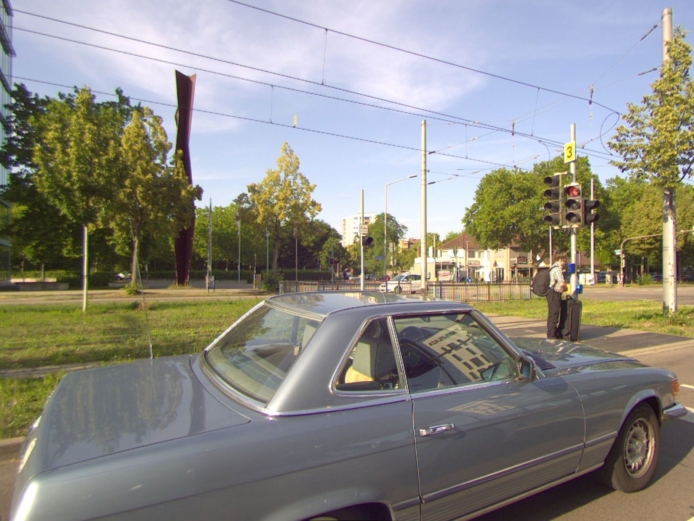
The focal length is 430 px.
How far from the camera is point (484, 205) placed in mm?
53996

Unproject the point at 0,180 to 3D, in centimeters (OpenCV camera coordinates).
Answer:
(-2638, -583, 3287)

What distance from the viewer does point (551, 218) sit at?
918 centimetres

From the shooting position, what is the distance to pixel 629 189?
65723 mm

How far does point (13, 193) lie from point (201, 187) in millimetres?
14346

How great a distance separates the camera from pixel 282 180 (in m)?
32.3

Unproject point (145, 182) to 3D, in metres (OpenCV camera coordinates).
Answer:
(-11.85, -4.42, 25.26)

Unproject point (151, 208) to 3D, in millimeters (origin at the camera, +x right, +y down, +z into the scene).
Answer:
(-12270, -3106, 26920)

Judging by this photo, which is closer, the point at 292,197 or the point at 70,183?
the point at 70,183

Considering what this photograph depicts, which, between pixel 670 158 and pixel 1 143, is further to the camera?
pixel 1 143

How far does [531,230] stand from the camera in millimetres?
59275

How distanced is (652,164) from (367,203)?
946cm

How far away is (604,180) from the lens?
72512 mm

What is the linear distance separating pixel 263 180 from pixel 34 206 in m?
17.8

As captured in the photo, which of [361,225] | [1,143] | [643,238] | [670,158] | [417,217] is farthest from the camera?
[643,238]

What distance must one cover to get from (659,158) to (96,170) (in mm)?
15100

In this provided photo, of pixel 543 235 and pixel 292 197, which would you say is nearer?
pixel 292 197

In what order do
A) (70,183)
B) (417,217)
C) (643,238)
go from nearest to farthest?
(70,183) → (417,217) → (643,238)

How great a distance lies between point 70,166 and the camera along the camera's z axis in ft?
40.4

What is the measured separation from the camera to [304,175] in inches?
1323

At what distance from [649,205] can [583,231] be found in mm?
8842

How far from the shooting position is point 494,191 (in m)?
56.6

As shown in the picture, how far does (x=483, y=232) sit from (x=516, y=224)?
6.37m
